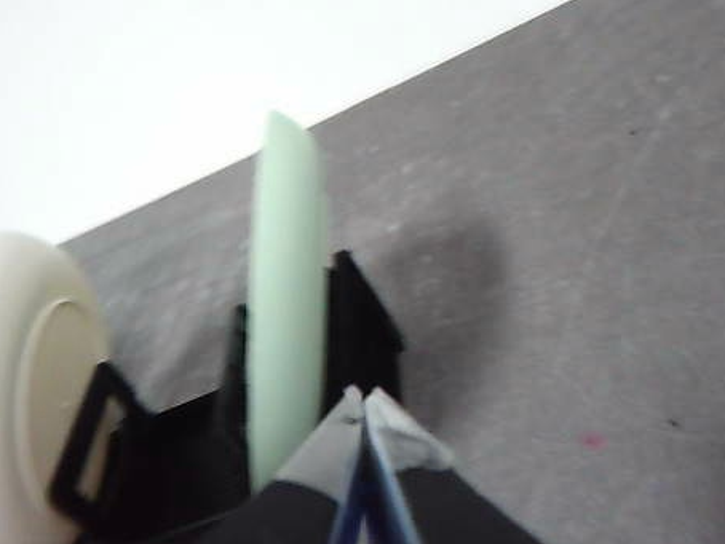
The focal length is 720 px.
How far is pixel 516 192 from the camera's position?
20.53 inches

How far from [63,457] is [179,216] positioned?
428 millimetres

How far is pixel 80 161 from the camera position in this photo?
85.0 cm

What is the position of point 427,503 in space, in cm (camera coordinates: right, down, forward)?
(0.8, 2.9, 9.0)

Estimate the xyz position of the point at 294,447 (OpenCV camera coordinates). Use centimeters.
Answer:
(-2.8, 7.3, 29.9)

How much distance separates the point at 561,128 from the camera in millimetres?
556

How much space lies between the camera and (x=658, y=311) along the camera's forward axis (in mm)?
377

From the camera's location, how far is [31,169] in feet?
2.812

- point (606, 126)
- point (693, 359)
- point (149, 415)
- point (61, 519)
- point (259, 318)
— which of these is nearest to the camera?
point (259, 318)

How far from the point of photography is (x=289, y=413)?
0.288 metres

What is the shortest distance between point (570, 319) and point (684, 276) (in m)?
0.063

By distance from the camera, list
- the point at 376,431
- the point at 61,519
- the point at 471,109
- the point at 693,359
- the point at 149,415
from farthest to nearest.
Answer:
the point at 471,109 > the point at 149,415 > the point at 61,519 > the point at 693,359 > the point at 376,431

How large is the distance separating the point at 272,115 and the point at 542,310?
0.196m

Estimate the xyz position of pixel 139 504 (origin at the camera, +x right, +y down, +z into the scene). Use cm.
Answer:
(-13.7, 14.4, 44.5)

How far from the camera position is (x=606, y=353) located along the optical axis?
0.373m

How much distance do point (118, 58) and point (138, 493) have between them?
503 millimetres

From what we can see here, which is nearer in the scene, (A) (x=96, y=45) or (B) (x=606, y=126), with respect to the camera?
(B) (x=606, y=126)

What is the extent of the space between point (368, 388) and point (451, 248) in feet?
0.589

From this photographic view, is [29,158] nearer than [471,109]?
No

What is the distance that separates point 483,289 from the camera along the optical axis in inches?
18.03

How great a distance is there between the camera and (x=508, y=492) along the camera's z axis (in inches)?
13.38

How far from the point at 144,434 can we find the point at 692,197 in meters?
0.378
